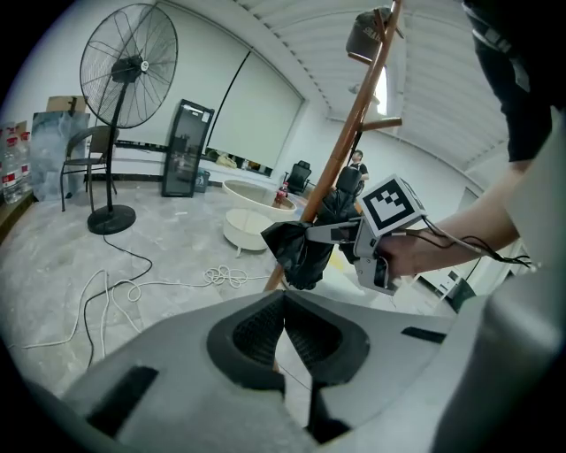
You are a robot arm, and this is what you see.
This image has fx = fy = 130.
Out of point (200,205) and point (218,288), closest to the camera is point (218,288).
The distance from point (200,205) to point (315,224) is 1.53 m.
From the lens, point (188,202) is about 1.35 m away.
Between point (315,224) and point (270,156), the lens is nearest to point (315,224).
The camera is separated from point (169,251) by 0.70 m.
